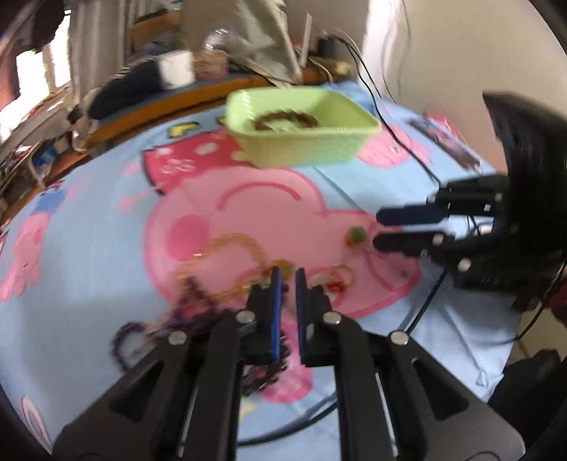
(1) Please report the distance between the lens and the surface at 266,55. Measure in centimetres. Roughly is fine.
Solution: ~38 centimetres.
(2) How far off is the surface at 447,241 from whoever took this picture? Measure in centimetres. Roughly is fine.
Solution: ~11 centimetres.
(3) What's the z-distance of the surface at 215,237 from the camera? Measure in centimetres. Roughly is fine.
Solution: ~17 centimetres.
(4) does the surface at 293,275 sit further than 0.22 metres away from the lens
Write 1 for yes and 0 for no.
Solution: 0
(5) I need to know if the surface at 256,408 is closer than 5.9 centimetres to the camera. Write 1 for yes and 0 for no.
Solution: 0
